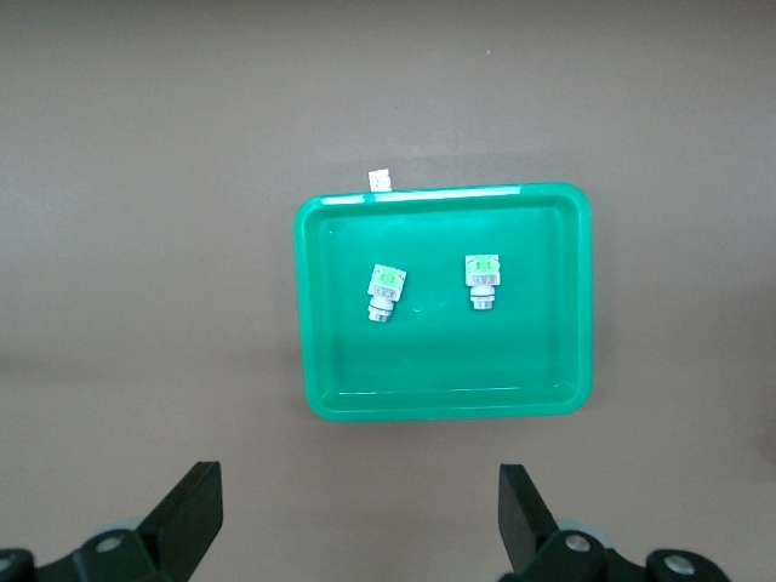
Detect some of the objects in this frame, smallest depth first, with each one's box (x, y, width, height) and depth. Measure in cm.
- small white plastic connector: [464, 255, 37, 55]; 52.2 cm
- small white plastic connector: [367, 264, 39, 59]; 53.5 cm
- green plastic tray: [295, 183, 298, 238]; 56.5 cm

